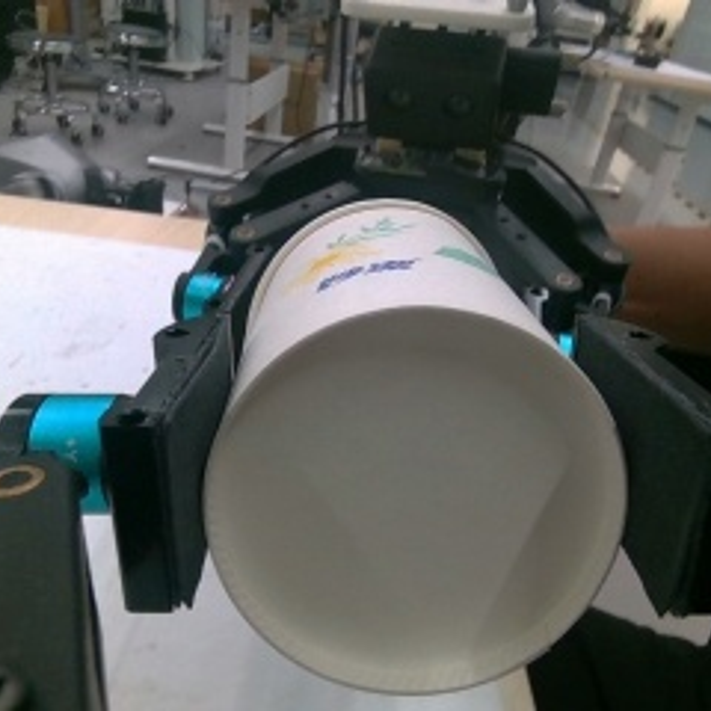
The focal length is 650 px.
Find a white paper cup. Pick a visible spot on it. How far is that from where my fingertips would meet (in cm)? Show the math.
Where the fingertips would meet: pixel (398, 397), depth: about 11.4 cm
White paper cup: pixel (416, 496), depth: about 8.3 cm
Forward = object depth - fingertip depth = 8.3 - 11.4 = -3.1 cm
Right of the fingertips: about 0.0 cm
Down from the fingertips: about 1.1 cm
Distance = sqrt(forward^2 + right^2 + down^2) = sqrt((-3.1)^2 + 0.0^2 + 1.1^2) = 3.3 cm
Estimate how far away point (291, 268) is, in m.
0.123
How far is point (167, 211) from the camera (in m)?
2.138
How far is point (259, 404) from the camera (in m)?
0.080
